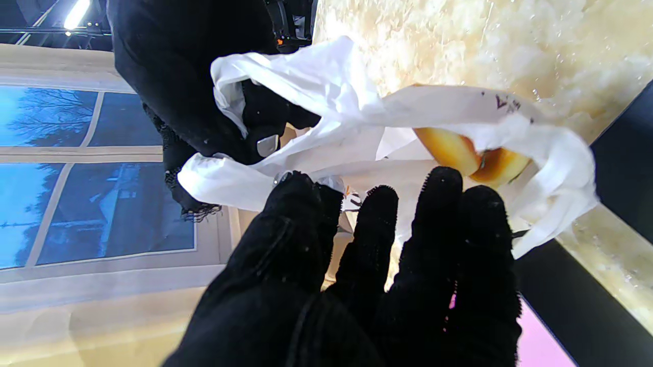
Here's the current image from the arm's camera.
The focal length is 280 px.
Question: What's the distance to the spot at (203, 262) from the camera position?
Options: 23.5 centimetres | 49.8 centimetres
Answer: 49.8 centimetres

Question: From the camera's point of view, is the spot at (167, 281) more than 24 centimetres away?
Options: Yes | No
Answer: Yes

Question: Which would the camera see as farther away: the spot at (10, 80) or the spot at (631, 267)?
Options: the spot at (10, 80) | the spot at (631, 267)
Answer: the spot at (10, 80)

